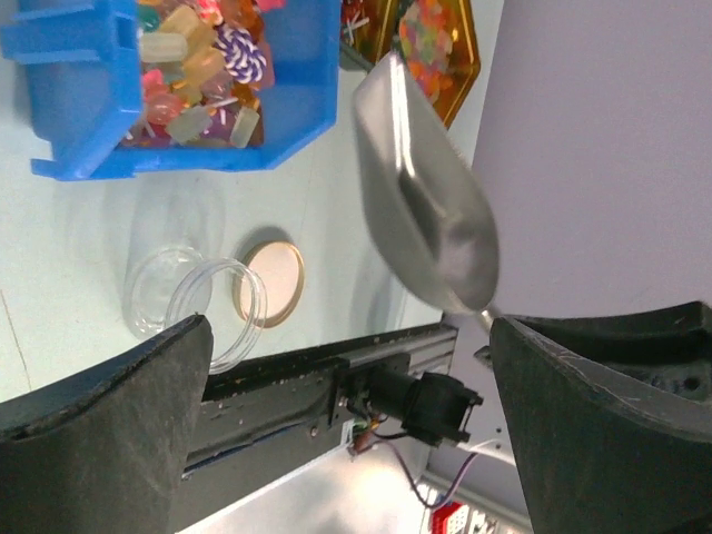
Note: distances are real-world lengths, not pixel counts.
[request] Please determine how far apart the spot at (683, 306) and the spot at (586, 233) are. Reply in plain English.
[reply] The distance from the spot at (683, 306) to the spot at (586, 233) is 0.571 metres.
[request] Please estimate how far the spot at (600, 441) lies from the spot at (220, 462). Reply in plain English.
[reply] A string stretched from the spot at (600, 441) to the spot at (220, 462) would measure 0.436 metres.
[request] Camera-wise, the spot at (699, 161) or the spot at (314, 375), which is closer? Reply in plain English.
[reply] Measured from the camera, the closer of the spot at (699, 161) and the spot at (314, 375) is the spot at (314, 375).
